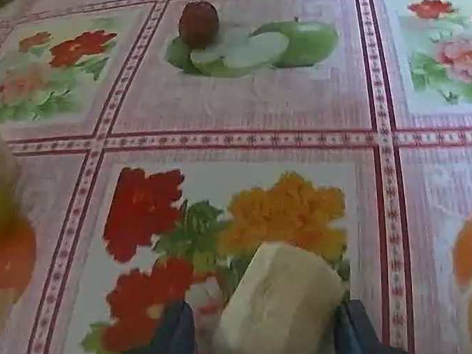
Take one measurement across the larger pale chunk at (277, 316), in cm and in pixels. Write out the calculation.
Physical span: about 2.8 cm
Endpoints: (228, 299), (325, 334)
Span in pixels = sqrt((325 - 228)^2 + (334 - 299)^2) = 103 px
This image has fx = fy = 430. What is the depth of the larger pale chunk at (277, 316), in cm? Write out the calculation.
Distance = focal length * physical span / span in pixels = 430 * 2.8 / 103 = 11.7 cm
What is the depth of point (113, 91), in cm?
20.0
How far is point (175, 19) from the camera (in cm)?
23.1
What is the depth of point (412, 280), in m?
0.131
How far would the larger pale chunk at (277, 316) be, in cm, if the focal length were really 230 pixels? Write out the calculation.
Distance = focal length * physical span / span in pixels = 230 * 2.8 / 103 = 6.3 cm
